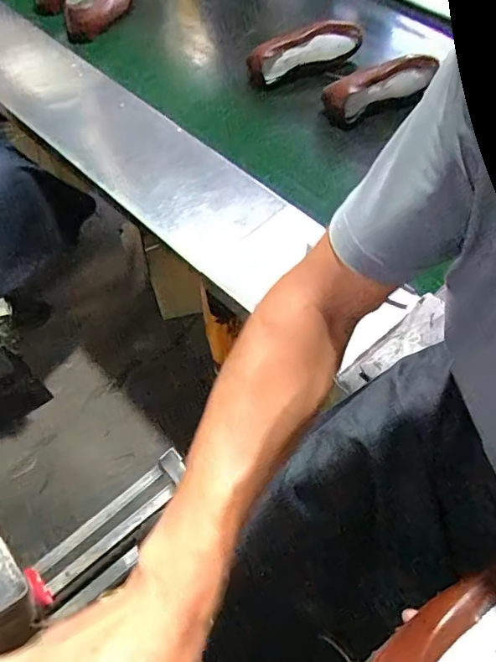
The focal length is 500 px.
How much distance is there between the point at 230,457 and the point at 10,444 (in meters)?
1.278

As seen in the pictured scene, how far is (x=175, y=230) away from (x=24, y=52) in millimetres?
684

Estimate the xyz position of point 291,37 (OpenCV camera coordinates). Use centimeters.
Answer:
(10.1, -68.5, 117.3)

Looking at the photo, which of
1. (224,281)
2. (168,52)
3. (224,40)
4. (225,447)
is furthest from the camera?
(168,52)

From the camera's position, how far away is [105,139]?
1.044 m

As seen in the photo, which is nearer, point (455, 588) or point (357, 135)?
point (455, 588)

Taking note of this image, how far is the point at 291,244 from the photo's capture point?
0.896 metres

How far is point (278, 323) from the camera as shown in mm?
380

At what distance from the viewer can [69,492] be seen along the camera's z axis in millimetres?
1357

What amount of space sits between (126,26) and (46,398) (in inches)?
42.87

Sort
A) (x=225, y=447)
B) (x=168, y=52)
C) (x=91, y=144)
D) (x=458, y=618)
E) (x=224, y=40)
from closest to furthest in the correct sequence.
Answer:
1. (x=225, y=447)
2. (x=458, y=618)
3. (x=91, y=144)
4. (x=224, y=40)
5. (x=168, y=52)

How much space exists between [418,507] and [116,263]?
1.436 meters

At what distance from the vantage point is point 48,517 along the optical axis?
1.301 meters

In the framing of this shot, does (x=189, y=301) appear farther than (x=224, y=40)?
Yes

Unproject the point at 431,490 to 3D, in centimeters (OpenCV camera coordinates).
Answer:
(21.2, 18.5, 58.3)

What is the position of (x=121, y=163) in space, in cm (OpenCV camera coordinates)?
(-25.6, -33.7, 101.3)

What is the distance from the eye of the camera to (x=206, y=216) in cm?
95.0

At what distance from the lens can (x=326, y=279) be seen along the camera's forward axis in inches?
14.90

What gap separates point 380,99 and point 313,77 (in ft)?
0.602

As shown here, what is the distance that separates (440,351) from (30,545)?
1.107 metres

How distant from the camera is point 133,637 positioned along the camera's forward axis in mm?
294

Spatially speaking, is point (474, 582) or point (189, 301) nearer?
point (474, 582)

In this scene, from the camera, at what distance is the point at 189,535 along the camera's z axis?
0.327 metres
